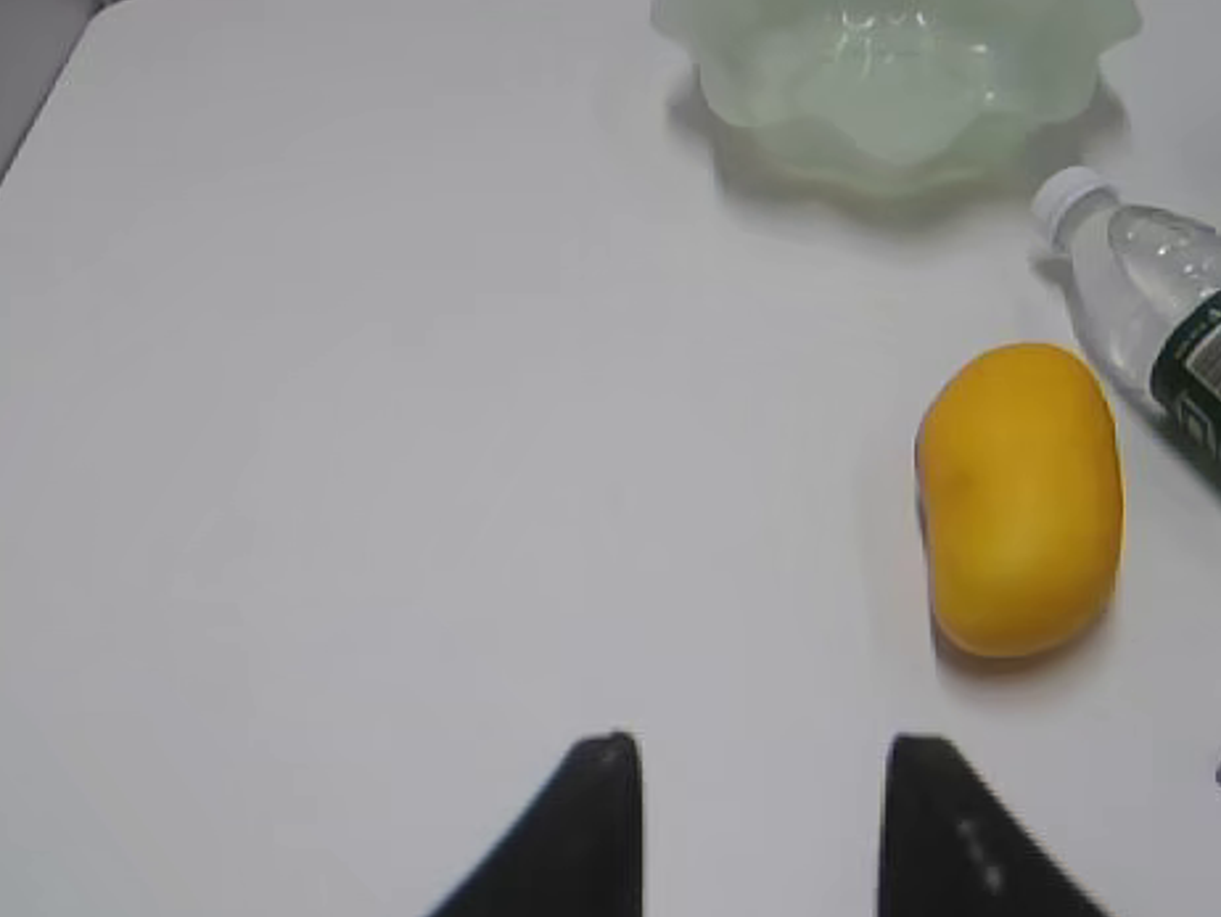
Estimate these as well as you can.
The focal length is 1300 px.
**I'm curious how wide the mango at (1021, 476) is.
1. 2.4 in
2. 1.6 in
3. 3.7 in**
1

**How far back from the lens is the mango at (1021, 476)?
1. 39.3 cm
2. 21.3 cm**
1

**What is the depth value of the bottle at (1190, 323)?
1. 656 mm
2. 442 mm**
2

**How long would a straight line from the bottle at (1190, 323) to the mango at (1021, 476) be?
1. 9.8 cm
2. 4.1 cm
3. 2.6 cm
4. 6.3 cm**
1

